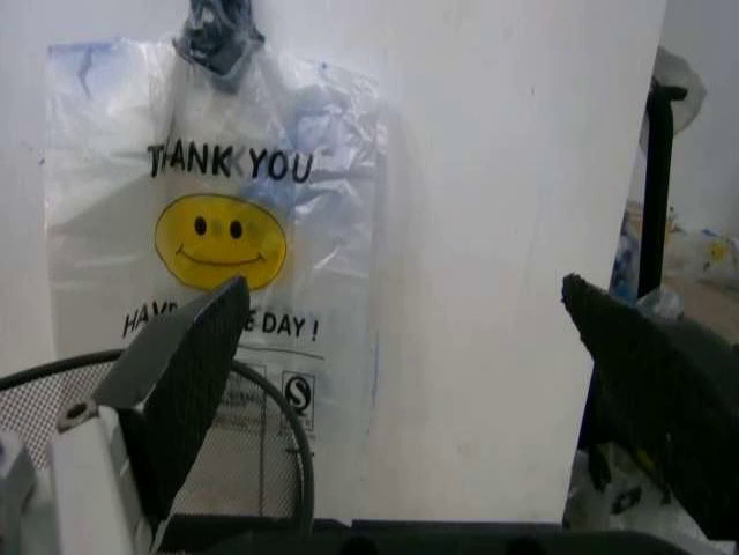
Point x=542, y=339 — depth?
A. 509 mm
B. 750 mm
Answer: A. 509 mm
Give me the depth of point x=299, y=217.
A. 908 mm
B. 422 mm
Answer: B. 422 mm
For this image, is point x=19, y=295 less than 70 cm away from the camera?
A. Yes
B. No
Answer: A. Yes
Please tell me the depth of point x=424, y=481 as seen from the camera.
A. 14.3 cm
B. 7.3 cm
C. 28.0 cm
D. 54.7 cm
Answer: D. 54.7 cm
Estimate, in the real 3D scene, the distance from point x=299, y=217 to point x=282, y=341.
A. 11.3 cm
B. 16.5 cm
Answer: A. 11.3 cm
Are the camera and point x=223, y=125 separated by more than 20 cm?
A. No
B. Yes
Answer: B. Yes
